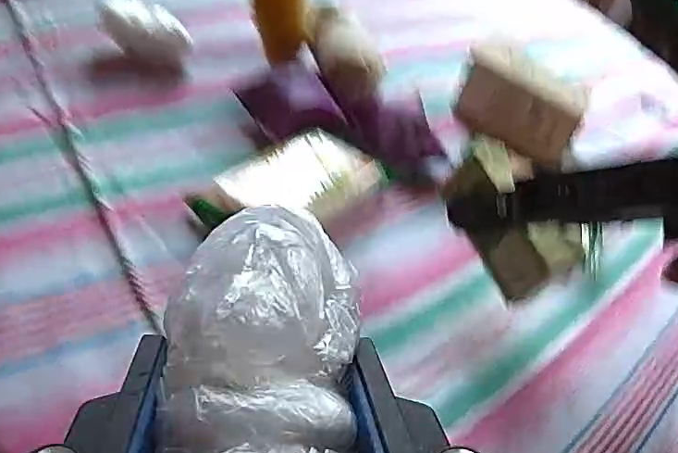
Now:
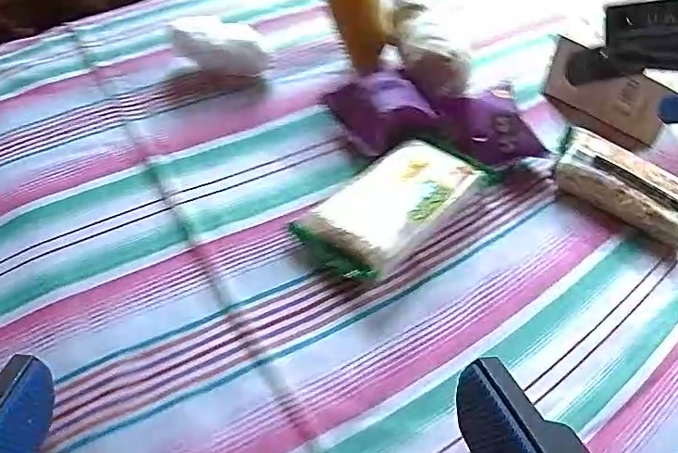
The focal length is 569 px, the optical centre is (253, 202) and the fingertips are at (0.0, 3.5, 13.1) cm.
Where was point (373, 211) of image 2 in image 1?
[273, 194]
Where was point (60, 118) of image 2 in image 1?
out of view
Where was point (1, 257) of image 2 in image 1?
out of view
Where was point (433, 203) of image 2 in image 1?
[332, 193]
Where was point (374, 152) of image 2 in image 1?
[280, 141]
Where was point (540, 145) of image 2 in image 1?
[443, 154]
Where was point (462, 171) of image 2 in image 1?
[363, 168]
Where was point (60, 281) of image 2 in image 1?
out of view
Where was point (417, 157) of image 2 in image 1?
[321, 148]
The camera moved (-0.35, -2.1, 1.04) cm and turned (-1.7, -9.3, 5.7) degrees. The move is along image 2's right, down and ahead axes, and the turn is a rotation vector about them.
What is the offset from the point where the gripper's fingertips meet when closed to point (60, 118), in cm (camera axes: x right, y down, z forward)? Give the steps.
Match in image 1: out of view, so can't triangulate
Estimated depth ≈ 34.9 cm
Right of the camera ≈ -12.4 cm
Down from the camera ≈ -5.4 cm
Offset = (right, down, depth) - fingertips = (-12.4, -5.4, 34.9) - (0.0, 3.5, 13.1) = (-12.4, -8.9, 21.8) cm
If I closed now, would that point be between the fingertips? no
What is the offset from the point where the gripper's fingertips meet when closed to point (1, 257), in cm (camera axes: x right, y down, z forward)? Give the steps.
Match in image 1: out of view, so can't triangulate
Estimated depth ≈ 27.3 cm
Right of the camera ≈ -13.0 cm
Down from the camera ≈ 2.8 cm
Offset = (right, down, depth) - fingertips = (-13.0, 2.8, 27.3) - (0.0, 3.5, 13.1) = (-13.0, -0.7, 14.2) cm
If I closed now, would that point be between the fingertips? no
